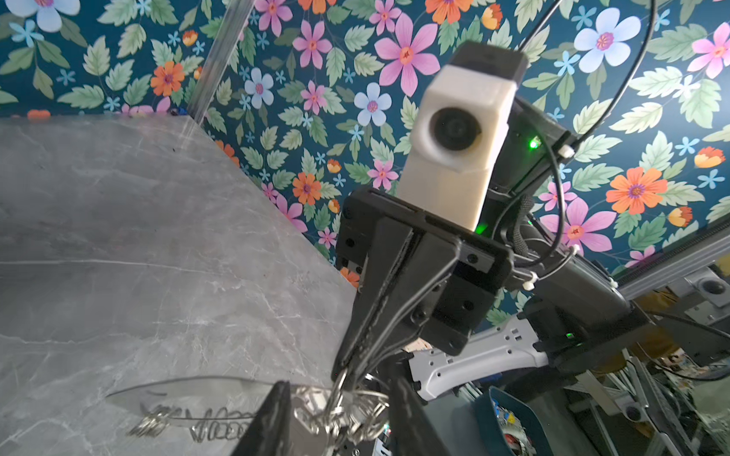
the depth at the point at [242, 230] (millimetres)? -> about 619 mm
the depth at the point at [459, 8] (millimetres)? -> about 570 mm
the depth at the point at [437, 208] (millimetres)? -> about 173 mm
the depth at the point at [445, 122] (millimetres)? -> about 127 mm
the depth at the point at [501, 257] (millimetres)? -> about 167 mm
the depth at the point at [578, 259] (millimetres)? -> about 319 mm
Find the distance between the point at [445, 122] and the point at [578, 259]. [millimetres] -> about 278 mm
